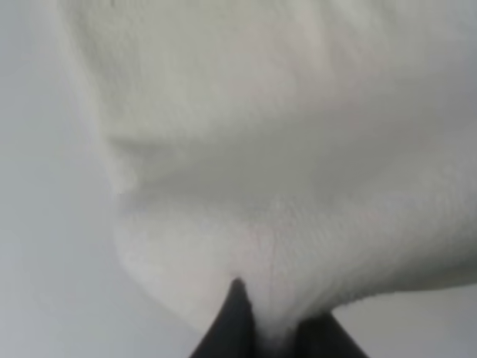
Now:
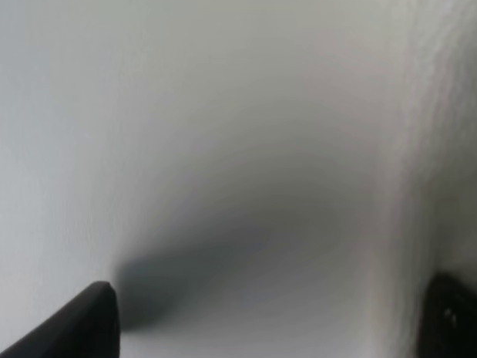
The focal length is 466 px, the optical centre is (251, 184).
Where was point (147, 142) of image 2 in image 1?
out of view
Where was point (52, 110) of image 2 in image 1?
out of view
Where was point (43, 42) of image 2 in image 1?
out of view
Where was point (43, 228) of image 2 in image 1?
out of view
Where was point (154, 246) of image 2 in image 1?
out of view
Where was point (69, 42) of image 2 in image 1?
out of view
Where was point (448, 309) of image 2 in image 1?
on the gripper
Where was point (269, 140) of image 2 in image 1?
out of view
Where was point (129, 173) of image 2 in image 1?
out of view
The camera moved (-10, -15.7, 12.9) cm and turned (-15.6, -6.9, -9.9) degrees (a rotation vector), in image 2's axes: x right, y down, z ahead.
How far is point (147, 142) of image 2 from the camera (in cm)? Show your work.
In image 1: out of view, so can't triangulate
Depth by eye ≈ 11.2 cm
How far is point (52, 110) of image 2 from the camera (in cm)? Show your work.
In image 1: out of view, so can't triangulate
Depth by eye ≈ 11.0 cm
